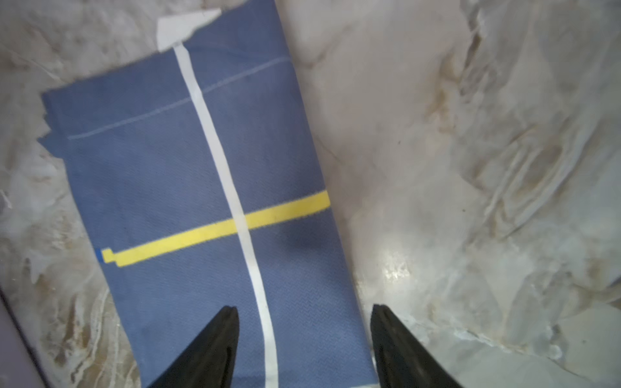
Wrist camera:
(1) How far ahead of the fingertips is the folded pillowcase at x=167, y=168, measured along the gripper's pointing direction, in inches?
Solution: 2.5
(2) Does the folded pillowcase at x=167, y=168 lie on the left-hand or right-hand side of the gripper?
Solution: left
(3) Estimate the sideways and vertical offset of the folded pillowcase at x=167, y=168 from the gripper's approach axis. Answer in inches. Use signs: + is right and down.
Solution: -3.4, -1.6
